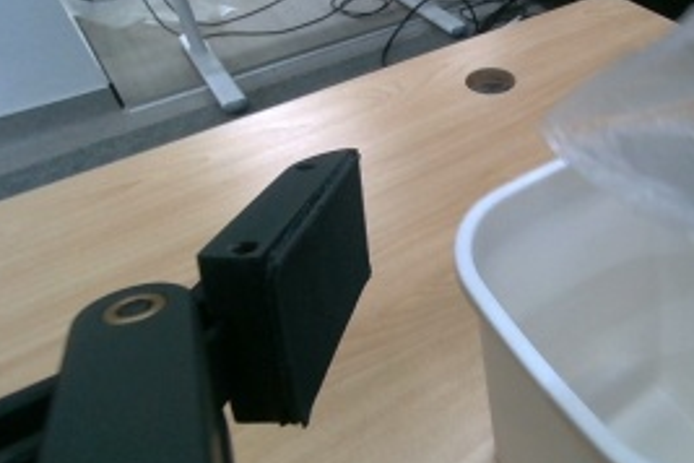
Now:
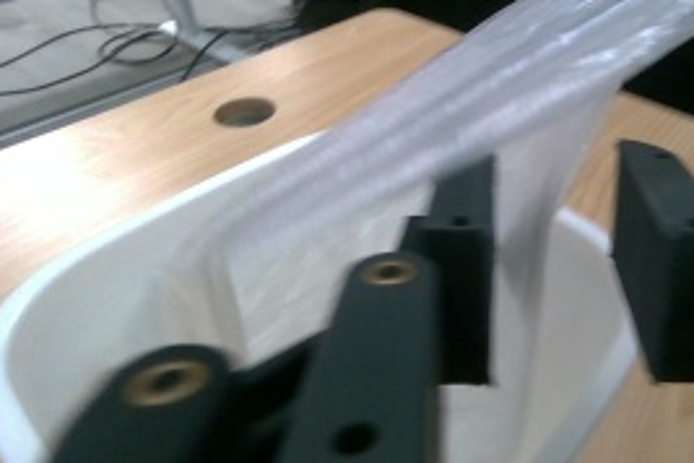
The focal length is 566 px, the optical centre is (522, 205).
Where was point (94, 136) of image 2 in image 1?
[376, 89]
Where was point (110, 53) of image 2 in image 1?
[339, 5]
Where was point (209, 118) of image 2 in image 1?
[462, 83]
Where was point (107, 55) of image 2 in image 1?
[337, 7]
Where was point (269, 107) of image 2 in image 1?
[509, 79]
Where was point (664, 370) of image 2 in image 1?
on the gripper
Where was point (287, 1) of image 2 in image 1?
out of view
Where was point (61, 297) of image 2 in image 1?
[485, 228]
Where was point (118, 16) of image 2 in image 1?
out of view
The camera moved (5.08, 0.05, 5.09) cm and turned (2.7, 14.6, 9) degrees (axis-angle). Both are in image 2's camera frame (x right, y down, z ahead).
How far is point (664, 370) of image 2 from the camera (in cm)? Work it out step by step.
Same point in image 1: it moves with the camera, so can't triangulate
Depth ≈ 8.5 cm
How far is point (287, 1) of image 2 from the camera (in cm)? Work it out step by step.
Same point in image 1: out of view, so can't triangulate
Depth ≈ 213.4 cm
